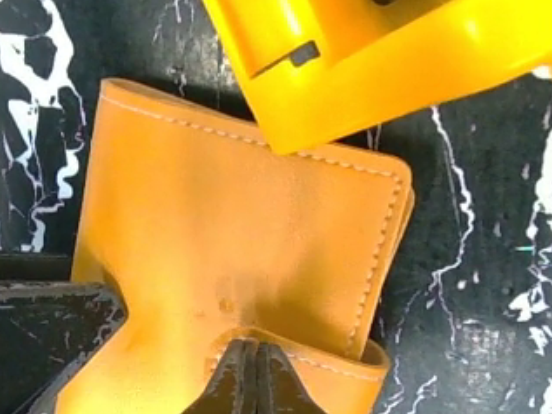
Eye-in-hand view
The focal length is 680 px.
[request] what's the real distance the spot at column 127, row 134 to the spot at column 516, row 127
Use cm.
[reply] Approx. 8.5 cm
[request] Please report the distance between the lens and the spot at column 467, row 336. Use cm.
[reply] Approx. 16.4 cm
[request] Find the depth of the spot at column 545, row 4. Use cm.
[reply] Approx. 7.1 cm
